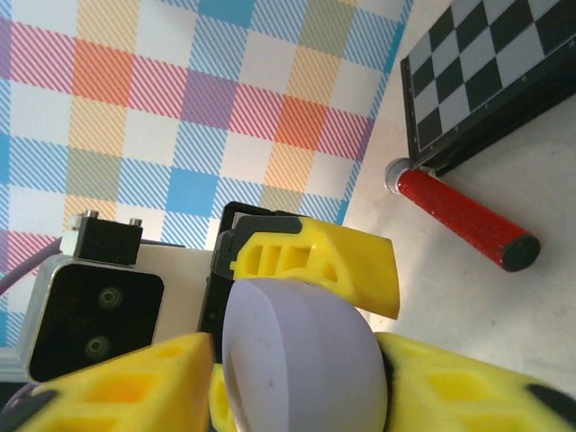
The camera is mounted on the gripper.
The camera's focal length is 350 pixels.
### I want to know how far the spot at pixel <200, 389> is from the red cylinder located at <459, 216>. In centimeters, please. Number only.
34.4

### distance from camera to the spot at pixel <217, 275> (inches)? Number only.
6.1

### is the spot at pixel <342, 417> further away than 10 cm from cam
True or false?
False

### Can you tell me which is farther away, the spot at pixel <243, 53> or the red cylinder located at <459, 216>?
spot at pixel <243, 53>

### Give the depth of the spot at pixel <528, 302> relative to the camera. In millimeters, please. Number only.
312

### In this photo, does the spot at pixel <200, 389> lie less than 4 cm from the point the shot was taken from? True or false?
False

